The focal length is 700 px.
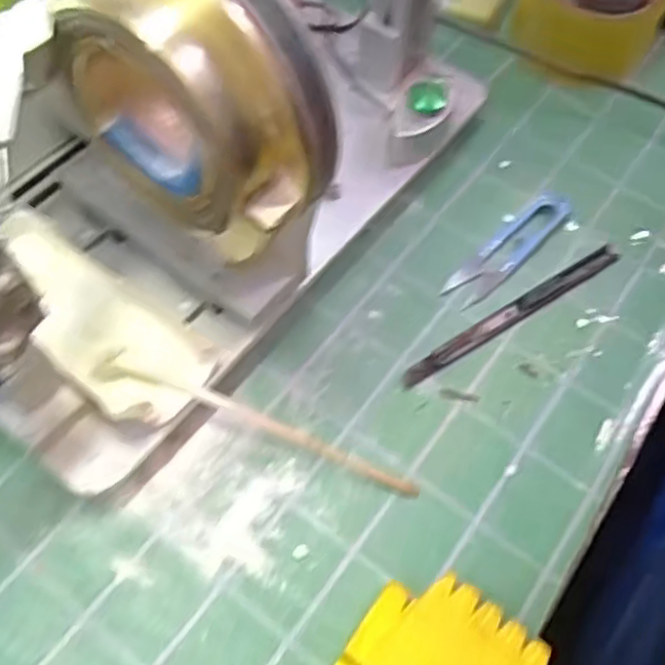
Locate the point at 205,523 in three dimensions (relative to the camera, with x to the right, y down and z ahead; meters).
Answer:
(-0.060, 0.090, 0.328)

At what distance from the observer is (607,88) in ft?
1.50

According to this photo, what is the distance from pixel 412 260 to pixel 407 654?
0.701 feet

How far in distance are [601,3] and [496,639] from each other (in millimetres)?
395

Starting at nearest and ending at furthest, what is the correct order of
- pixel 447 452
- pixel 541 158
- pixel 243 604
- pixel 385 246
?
pixel 243 604, pixel 447 452, pixel 385 246, pixel 541 158

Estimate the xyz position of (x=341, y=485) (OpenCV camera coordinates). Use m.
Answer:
(0.004, 0.075, 0.340)

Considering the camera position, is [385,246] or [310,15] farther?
[310,15]

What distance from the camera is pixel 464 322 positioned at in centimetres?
38.9

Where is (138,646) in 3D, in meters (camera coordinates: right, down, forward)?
(-0.084, 0.135, 0.301)

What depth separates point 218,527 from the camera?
328mm

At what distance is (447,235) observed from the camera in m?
0.42

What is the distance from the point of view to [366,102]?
1.426ft

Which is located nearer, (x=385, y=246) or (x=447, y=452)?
(x=447, y=452)

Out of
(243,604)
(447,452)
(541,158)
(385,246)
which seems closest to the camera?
(243,604)

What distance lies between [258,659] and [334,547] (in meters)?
0.06

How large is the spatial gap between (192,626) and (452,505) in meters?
0.13

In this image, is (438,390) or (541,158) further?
(541,158)

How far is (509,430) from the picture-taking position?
1.178 feet

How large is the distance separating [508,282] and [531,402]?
7.3 centimetres

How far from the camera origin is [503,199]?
0.44m

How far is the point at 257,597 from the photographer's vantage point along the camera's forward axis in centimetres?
31.1

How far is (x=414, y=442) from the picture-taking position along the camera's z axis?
1.157ft

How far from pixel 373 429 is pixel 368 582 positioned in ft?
0.24
